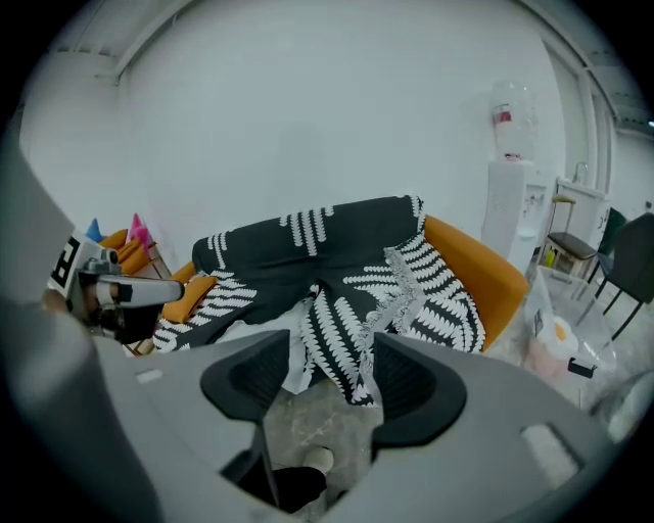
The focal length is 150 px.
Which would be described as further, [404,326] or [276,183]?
[276,183]

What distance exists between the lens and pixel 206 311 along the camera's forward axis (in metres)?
0.61

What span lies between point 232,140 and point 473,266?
4.106 ft

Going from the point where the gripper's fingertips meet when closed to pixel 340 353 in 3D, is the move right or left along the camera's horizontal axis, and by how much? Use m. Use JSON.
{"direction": "right", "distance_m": 0.037}

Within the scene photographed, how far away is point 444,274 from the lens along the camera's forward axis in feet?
1.63

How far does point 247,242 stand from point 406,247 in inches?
35.05

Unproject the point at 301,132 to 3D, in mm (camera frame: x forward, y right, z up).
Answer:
(648, -138, 632)

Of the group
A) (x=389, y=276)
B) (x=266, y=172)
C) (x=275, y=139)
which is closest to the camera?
(x=389, y=276)

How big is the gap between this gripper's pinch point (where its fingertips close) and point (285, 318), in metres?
0.45

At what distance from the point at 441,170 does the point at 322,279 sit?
0.87m

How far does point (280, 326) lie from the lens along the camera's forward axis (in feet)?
1.56

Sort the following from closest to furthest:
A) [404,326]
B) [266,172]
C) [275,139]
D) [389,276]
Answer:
[404,326] < [389,276] < [275,139] < [266,172]

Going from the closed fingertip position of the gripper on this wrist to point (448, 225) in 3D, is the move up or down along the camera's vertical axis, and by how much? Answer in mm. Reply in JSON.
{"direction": "up", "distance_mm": 201}

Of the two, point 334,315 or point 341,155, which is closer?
point 334,315

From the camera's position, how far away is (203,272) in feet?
3.09

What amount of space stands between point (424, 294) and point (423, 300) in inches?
4.44

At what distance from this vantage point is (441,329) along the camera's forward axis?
1.104 ft

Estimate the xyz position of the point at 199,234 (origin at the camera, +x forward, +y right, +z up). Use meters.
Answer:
(0.951, -0.967, 0.174)

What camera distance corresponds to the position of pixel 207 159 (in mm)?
705

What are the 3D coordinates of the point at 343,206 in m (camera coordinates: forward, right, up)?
(0.786, 0.076, 0.267)

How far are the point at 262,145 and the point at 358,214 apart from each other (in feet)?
2.08

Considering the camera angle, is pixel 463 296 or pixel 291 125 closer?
pixel 463 296

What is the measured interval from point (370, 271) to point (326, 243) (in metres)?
0.29

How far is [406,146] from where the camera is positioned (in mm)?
646

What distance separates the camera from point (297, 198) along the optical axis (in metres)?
0.81

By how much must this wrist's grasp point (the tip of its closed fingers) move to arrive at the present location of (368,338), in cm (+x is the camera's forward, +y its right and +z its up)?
(26.2, 10.8, -15.7)

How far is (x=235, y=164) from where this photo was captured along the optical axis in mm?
729
